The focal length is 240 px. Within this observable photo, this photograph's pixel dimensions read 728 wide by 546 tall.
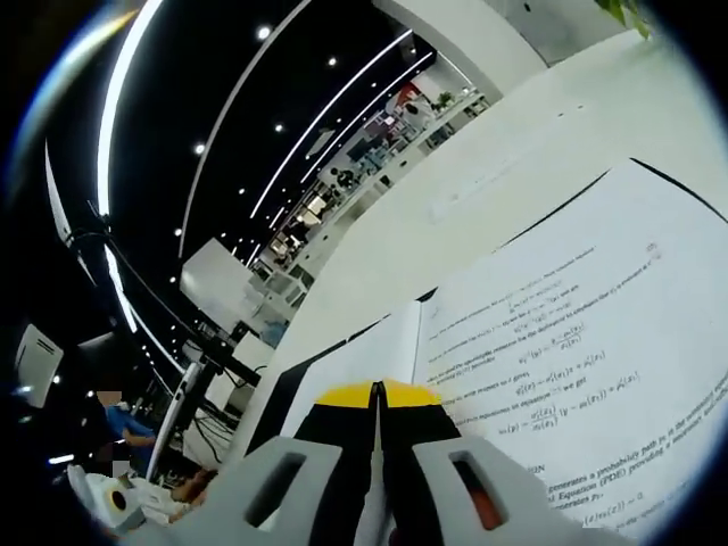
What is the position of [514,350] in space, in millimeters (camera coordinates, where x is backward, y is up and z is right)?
(-90, -32, 63)

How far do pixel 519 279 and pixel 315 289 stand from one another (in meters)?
0.568

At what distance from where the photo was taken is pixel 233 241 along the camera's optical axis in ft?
15.812

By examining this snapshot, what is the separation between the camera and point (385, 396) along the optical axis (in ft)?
0.310

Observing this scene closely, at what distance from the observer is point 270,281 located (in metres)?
3.117

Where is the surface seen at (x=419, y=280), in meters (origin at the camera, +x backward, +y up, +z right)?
(-0.227, -0.002, 0.044)

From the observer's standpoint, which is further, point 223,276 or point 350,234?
point 223,276

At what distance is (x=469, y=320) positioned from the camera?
12.8 centimetres

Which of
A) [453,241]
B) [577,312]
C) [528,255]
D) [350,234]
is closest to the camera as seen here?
[577,312]

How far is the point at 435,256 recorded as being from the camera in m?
0.235

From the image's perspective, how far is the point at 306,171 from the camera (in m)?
5.427

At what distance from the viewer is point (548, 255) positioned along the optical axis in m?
0.106

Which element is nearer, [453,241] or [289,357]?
[453,241]

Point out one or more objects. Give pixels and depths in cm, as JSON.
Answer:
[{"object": "printed page", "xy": [569, 354], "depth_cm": 6.7}]

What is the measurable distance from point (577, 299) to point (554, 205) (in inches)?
3.72

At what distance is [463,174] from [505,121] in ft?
0.704

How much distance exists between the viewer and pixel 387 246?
38.8 centimetres

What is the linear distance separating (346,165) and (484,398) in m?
6.021
